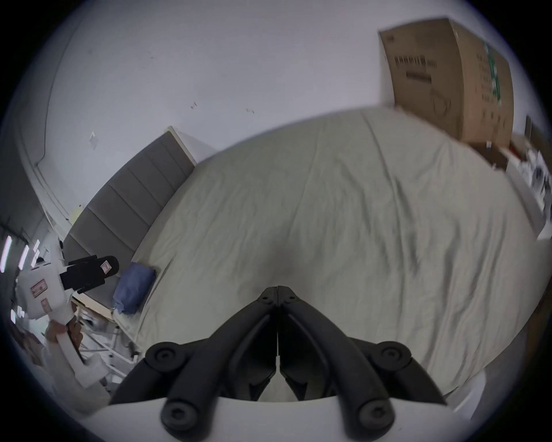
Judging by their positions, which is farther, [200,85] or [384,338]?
[200,85]

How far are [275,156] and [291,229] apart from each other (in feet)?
1.304

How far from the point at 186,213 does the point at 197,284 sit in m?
0.376

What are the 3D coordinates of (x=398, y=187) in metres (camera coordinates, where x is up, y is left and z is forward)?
(0.079, -0.288, 0.309)

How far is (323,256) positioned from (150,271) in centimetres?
52.1

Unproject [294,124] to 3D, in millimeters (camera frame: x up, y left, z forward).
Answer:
(584, -112, 871)

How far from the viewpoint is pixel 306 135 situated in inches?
26.93

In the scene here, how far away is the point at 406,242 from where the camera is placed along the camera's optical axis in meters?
0.231

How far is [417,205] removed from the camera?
10.27 inches

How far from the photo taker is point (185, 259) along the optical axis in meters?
0.427

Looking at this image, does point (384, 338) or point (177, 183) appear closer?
point (384, 338)

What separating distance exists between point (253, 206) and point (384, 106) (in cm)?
101.5

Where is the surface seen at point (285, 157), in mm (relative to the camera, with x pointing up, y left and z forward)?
(244, -36, 597)

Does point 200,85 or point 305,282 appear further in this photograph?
point 200,85

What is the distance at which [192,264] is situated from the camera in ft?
1.320

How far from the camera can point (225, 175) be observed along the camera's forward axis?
713 millimetres

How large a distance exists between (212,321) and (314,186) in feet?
1.314

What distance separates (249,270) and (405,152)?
55.4 centimetres

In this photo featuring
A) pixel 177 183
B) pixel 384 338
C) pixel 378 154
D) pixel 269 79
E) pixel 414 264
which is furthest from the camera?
pixel 177 183

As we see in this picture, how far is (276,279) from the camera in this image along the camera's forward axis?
0.955 ft

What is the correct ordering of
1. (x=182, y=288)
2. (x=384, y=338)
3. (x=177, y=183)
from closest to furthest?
(x=384, y=338) → (x=182, y=288) → (x=177, y=183)

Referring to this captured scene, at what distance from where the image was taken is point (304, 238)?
12.88 inches

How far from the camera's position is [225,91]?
30.70 inches
